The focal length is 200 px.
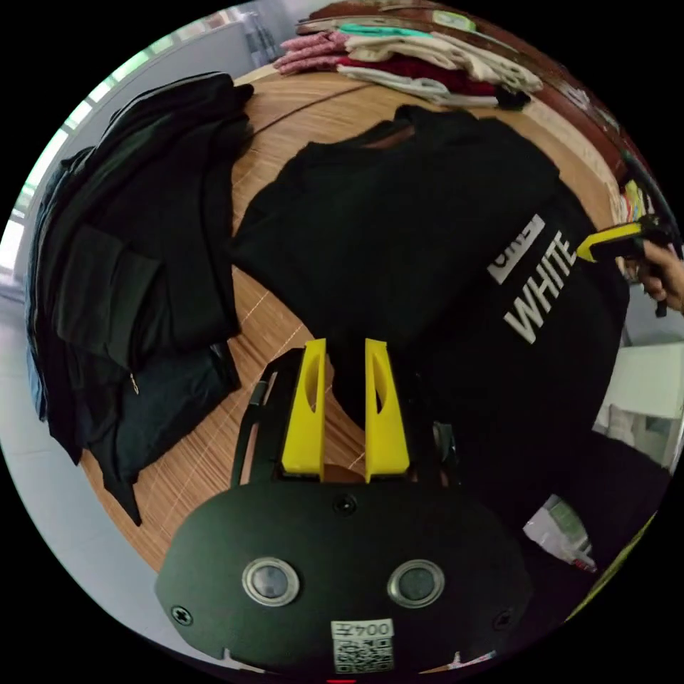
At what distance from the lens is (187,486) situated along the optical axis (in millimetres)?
205

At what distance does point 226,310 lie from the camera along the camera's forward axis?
0.639 feet

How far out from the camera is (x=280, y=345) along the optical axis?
0.669 ft

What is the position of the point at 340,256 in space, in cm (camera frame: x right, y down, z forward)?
(-0.3, -9.1, 18.7)

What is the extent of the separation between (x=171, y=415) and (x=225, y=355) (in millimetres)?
102

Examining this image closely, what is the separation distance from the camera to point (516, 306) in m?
0.172

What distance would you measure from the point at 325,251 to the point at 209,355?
164 millimetres

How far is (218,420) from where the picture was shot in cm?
20.4

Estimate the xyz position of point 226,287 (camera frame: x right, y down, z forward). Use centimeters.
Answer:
(-13.6, -7.1, 20.3)

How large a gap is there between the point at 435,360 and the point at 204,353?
23.8 cm

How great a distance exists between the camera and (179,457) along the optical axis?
208mm

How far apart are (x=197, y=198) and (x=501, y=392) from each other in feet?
1.450

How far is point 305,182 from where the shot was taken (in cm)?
19.8

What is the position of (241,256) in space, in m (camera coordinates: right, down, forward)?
(-0.116, -0.104, 0.198)

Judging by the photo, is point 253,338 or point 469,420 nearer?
point 469,420

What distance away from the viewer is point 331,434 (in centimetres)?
18.9

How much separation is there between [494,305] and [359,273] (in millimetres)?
147

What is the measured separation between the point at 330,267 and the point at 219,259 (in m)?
0.140

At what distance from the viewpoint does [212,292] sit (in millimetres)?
189
